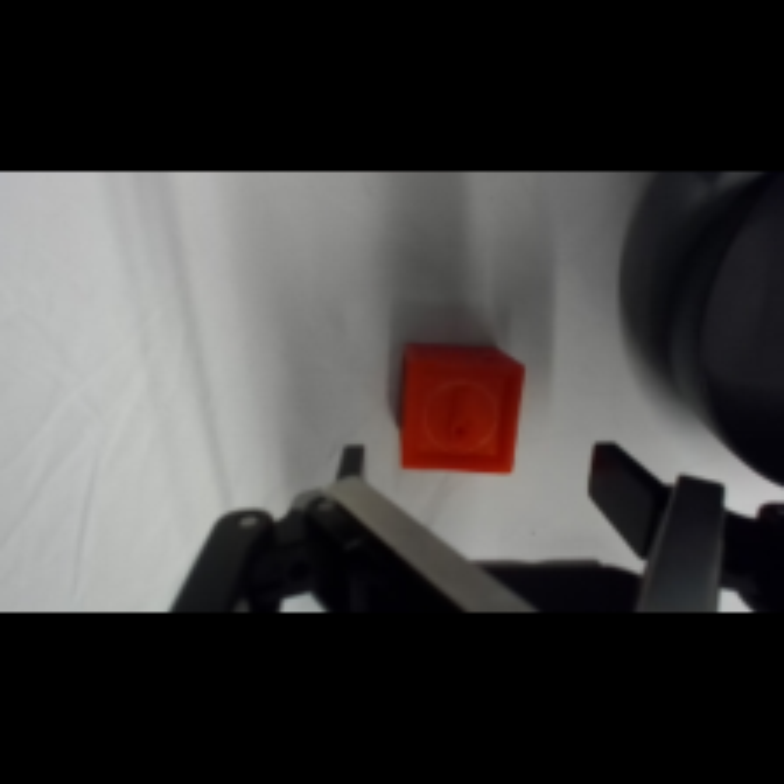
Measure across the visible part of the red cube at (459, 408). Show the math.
True span ≈ 5.8 cm
Edges: (399, 404), (517, 412)
Span in the image = √((517 - 399)² + (412 - 404)²) = 118 px
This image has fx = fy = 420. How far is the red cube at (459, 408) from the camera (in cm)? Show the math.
Distance = focal length × true span / span in the image = 420 × 5.8 / 118 = 20.6 cm
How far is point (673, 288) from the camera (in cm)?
22.4
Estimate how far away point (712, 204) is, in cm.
22.7
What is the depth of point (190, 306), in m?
0.237
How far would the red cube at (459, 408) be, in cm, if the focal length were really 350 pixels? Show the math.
Distance = focal length × true span / span in the image = 350 × 5.8 / 118 = 17.2 cm
